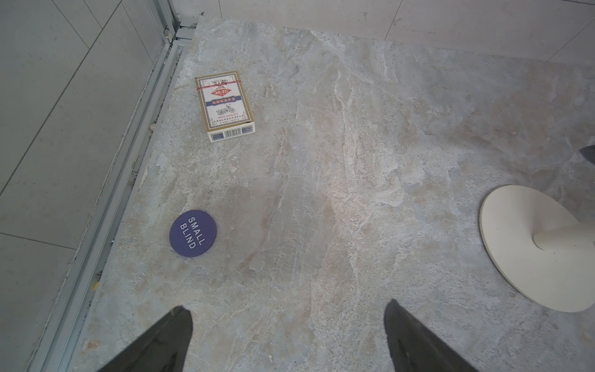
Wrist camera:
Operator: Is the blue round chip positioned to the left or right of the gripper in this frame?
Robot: left
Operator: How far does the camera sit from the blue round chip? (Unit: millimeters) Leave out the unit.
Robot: 218
